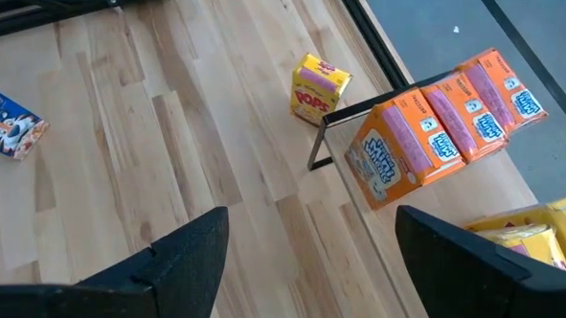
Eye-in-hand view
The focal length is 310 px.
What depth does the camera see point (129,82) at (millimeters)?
555 millimeters
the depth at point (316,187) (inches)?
19.7 inches
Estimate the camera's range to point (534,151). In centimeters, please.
145.8 centimeters
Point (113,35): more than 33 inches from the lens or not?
no
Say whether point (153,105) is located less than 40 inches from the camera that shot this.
yes
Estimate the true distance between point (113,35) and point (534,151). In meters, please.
1.767 meters
